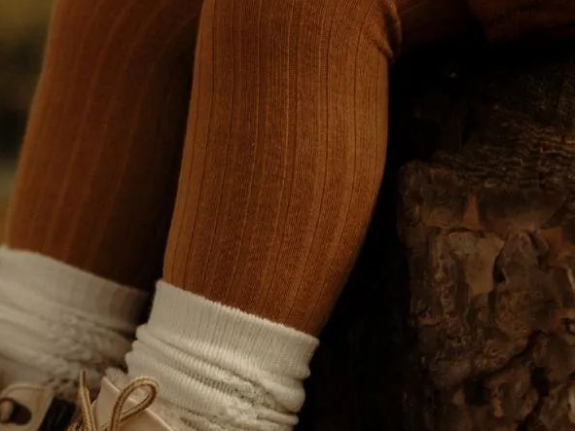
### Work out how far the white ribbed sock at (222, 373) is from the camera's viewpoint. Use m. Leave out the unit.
0.781

